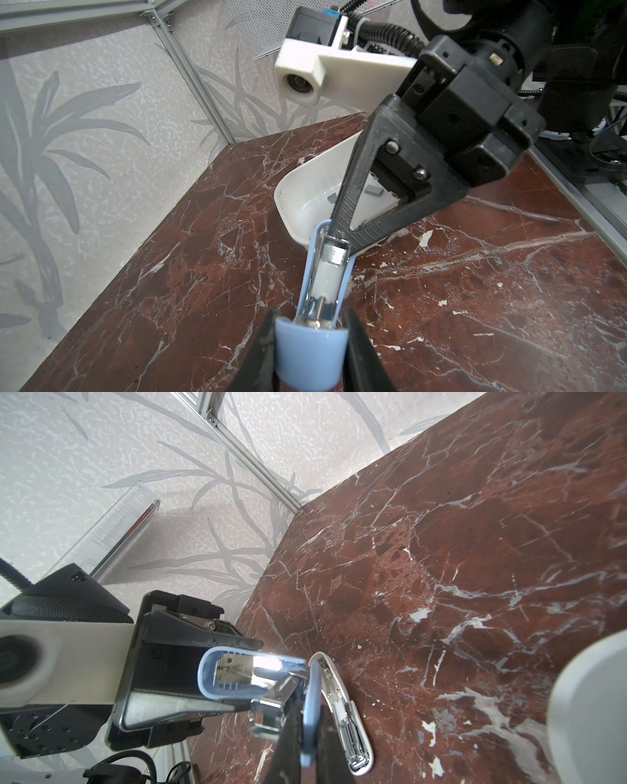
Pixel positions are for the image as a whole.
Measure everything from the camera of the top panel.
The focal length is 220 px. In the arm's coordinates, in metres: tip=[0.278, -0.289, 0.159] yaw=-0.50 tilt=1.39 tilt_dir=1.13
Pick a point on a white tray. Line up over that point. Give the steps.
White tray: at (298, 190)
Where the gripper would land: (312, 324)
Offset right in the picture ≈ -0.058 m
Offset up in the picture ≈ 0.251 m
Picture right, in the arm's axes = (cos(yaw), sin(yaw)) = (cos(-0.50), sin(-0.50)) = (0.878, -0.479)
Picture up, in the arm's axes = (-sin(yaw), cos(yaw)) = (0.479, 0.878)
Move = offset right × picture right + offset up × picture up = -0.058 × (0.878, -0.479) + 0.251 × (0.479, 0.878) = (0.069, 0.248) m
Goal = tip + move = (0.278, -0.289) + (0.069, 0.248) = (0.347, -0.041) m
Distance to move = √(0.069² + 0.248²) = 0.257 m
Lined up before the move (within 0.02 m)? 0.257 ≥ 0.02, so no
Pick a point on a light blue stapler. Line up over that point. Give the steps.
Light blue stapler: at (311, 353)
Where the gripper would land: (312, 324)
Offset right in the picture ≈ 0.007 m
Offset up in the picture ≈ -0.018 m
Picture right, in the arm's axes = (cos(yaw), sin(yaw)) = (cos(-0.50), sin(-0.50)) = (0.878, -0.479)
Picture up, in the arm's axes = (-sin(yaw), cos(yaw)) = (0.479, 0.878)
Move = offset right × picture right + offset up × picture up = 0.007 × (0.878, -0.479) + (-0.018) × (0.479, 0.878) = (-0.002, -0.019) m
Goal = tip + move = (0.278, -0.289) + (-0.002, -0.019) = (0.276, -0.308) m
Distance to move = √((-0.002)² + (-0.019)²) = 0.019 m
Lined up before the move (within 0.02 m)? 0.019 < 0.02, so yes
